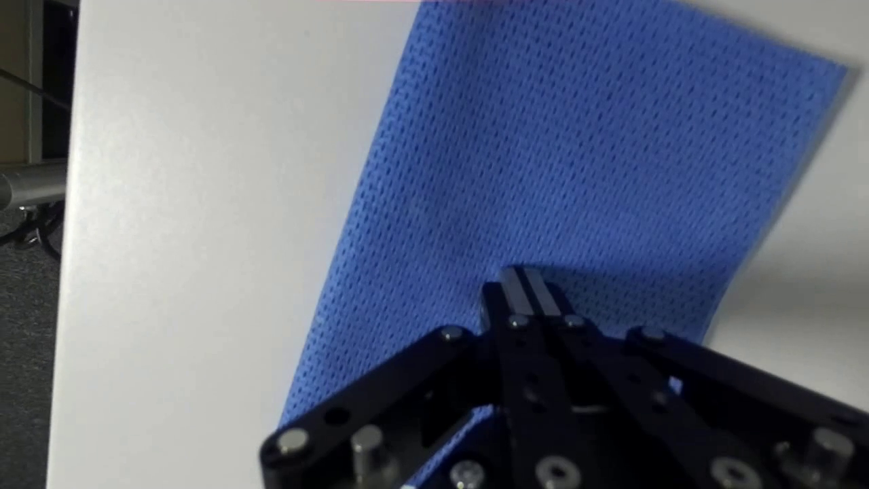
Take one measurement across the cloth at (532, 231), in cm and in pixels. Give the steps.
Real size ≈ 13.4 cm
Edge pixels: (361, 173), (721, 296)
Size in pixels = √((721 − 361)² + (296 − 173)²) = 380 px
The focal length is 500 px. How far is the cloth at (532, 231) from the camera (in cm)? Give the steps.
Distance from the camera = focal length × real size / size in pixels = 500 × 13.4 / 380 = 17.6 cm
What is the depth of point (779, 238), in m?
0.18
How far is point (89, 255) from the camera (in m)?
0.18
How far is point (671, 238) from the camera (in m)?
0.17
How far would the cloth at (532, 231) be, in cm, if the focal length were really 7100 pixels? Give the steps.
Distance from the camera = focal length × real size / size in pixels = 7100 × 13.4 / 380 = 250.4 cm
